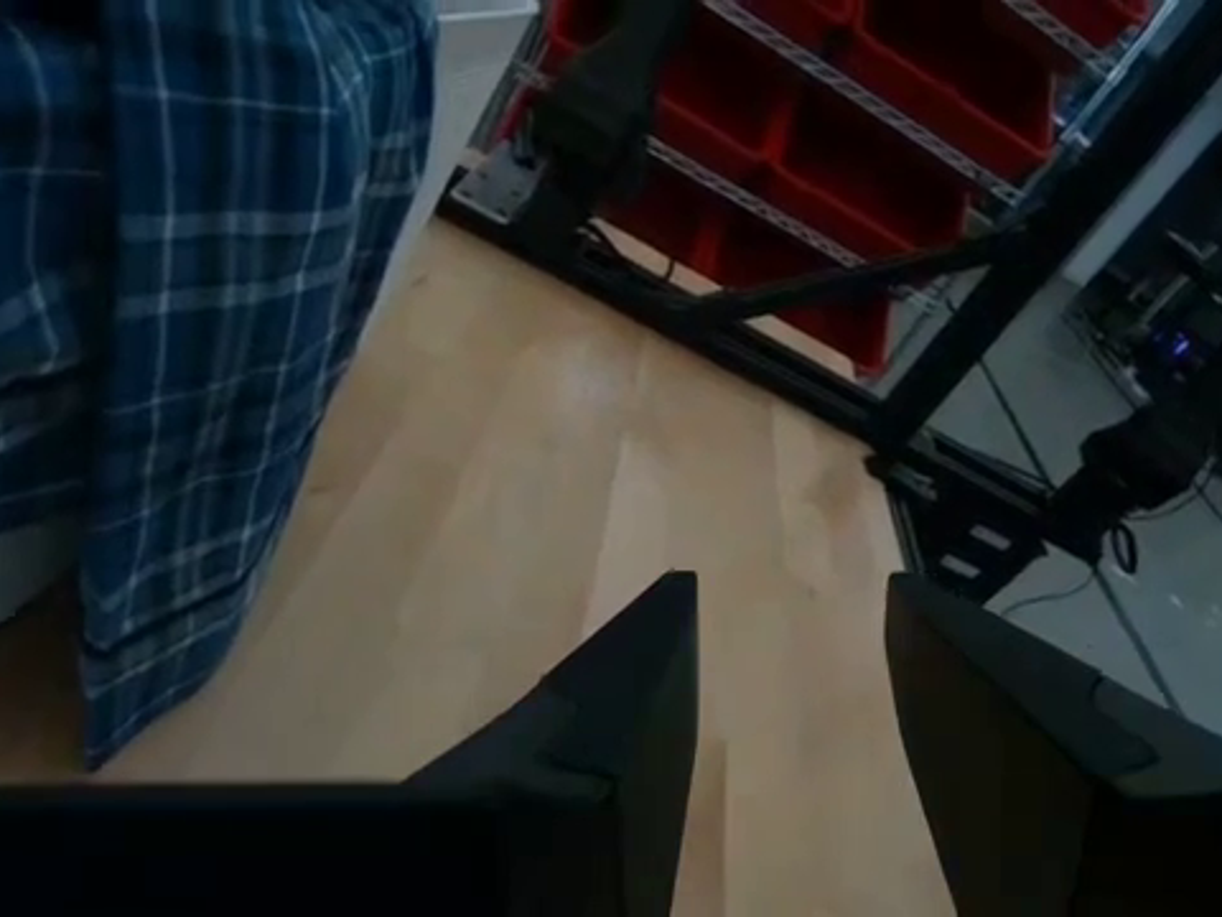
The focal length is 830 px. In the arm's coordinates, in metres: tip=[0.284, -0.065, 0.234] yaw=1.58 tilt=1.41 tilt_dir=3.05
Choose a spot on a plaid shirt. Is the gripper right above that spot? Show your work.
Plaid shirt: at (156, 281)
Going straight down, the gripper lands: below the image
Gap right in the image ≈ -0.126 m
Gap up in the image ≈ 0.101 m
Image right, in the arm's axes = (cos(yaw), sin(yaw)) = (cos(1.58), sin(1.58)) = (-0.009, 1.000)
Image up, in the arm's axes = (-sin(yaw), cos(yaw)) = (-1.000, -0.009)
Move = gap right × image right + gap up × image up = -0.126 × (-0.009, 1.000) + 0.101 × (-1.000, -0.009) = (-0.100, -0.127) m
Target = tip + move = (0.284, -0.065) + (-0.100, -0.127) = (0.184, -0.192) m
Distance to move = √((-0.100)² + (-0.127)²) = 0.162 m
Lined up (within 0.02 m)? 0.162 ≥ 0.02, so no
